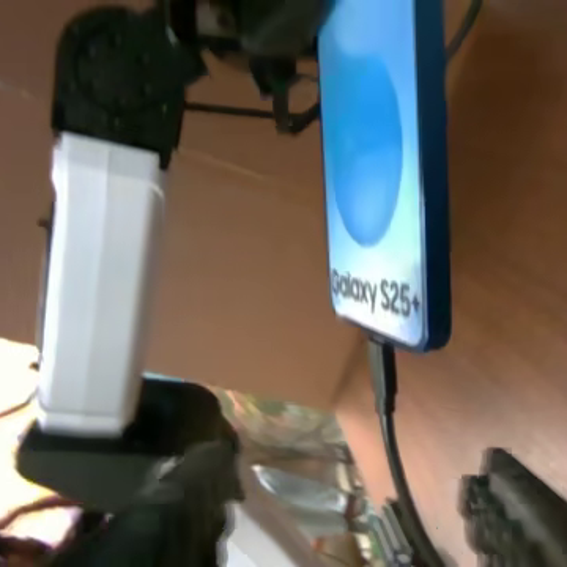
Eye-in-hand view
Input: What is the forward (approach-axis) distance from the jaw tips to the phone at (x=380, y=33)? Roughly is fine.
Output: 8 centimeters along the approach axis.
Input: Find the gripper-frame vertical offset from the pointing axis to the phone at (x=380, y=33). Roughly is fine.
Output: Move the gripper 7 centimeters up.
